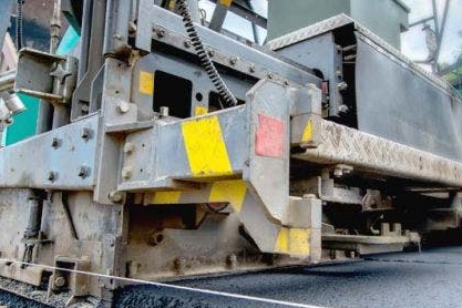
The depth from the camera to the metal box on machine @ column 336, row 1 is 2.1 m.
